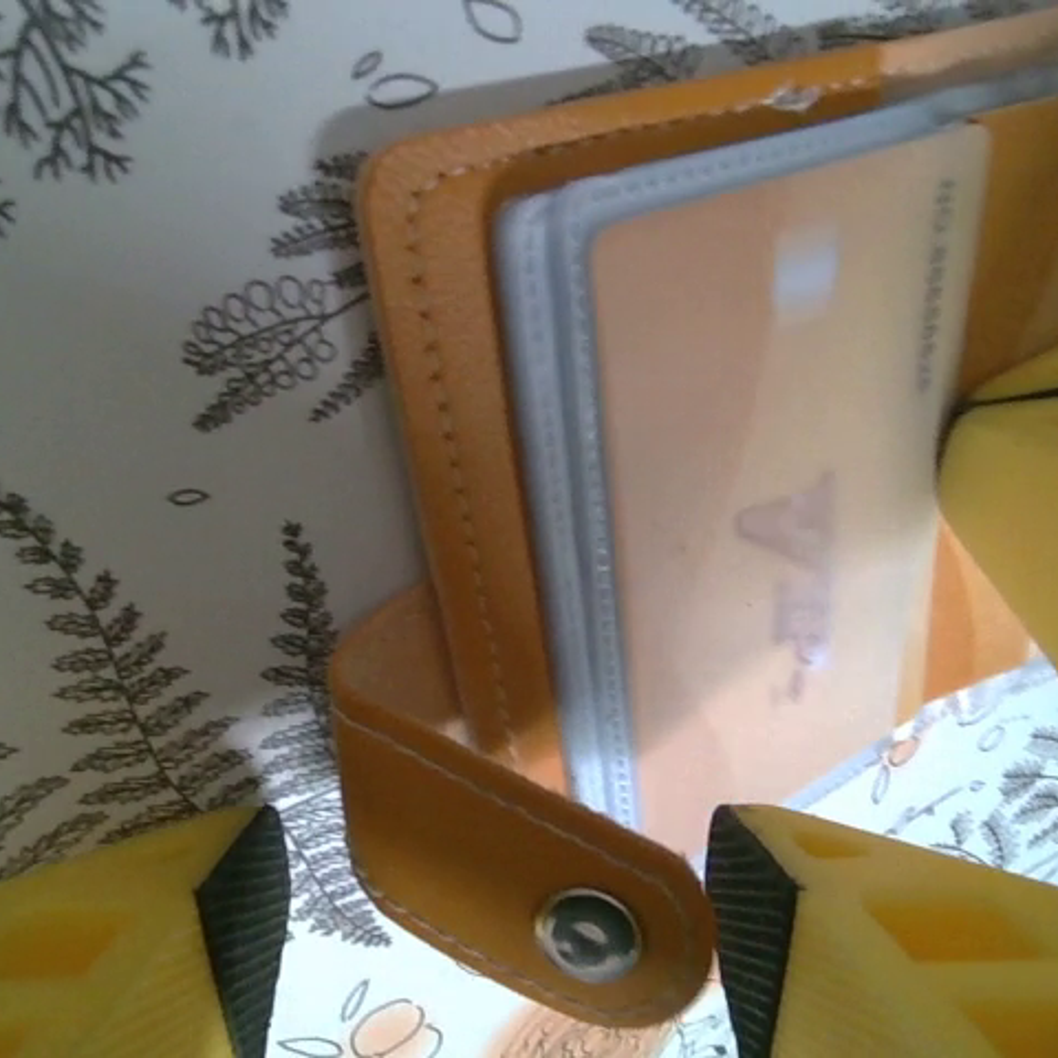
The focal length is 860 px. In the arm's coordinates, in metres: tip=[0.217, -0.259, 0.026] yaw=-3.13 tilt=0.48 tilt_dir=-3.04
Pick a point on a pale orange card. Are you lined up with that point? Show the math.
Pale orange card: at (761, 422)
Spot straight below the gripper: (497, 844)
Offset right in the image ≈ 0.034 m
Offset up in the image ≈ 0.042 m
Image right, in the arm's axes = (cos(yaw), sin(yaw)) = (cos(-3.13), sin(-3.13)) = (-1.000, -0.012)
Image up, in the arm's axes = (-sin(yaw), cos(yaw)) = (0.012, -1.000)
Move = offset right * image right + offset up * image up = 0.034 * (-1.000, -0.012) + 0.042 * (0.012, -1.000) = (-0.033, -0.042) m
Target = tip + move = (0.217, -0.259) + (-0.033, -0.042) = (0.184, -0.301) m
Distance to move = sqrt((-0.033)^2 + (-0.042)^2) = 0.053 m
Lined up (within 0.02 m)? 0.053 >= 0.02, so no
